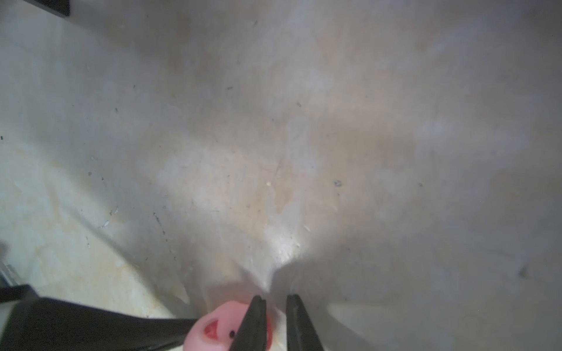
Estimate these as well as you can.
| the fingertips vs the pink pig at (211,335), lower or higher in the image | higher |
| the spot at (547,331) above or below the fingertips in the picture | below |
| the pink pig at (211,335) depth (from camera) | 4 inches |
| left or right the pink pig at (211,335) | left |
